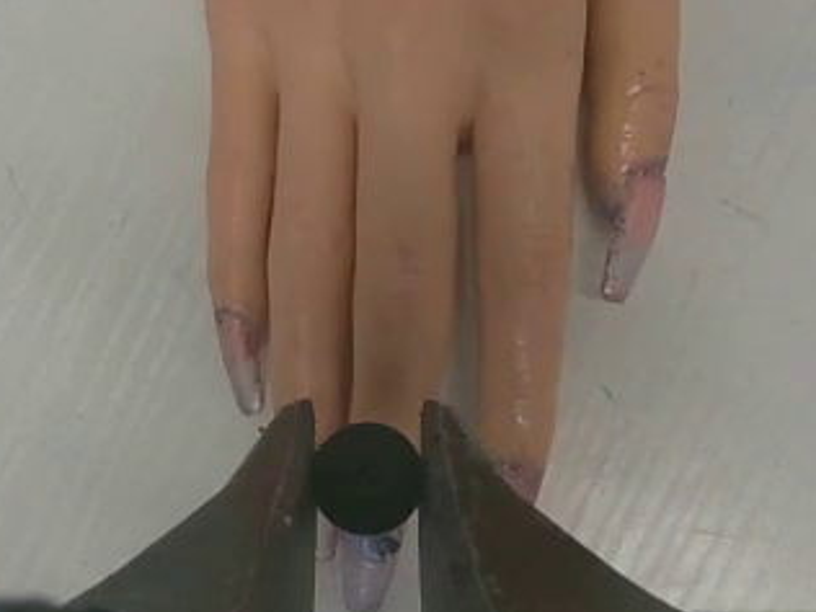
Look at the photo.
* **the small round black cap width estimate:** 1.4 centimeters
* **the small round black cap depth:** 12.9 centimeters
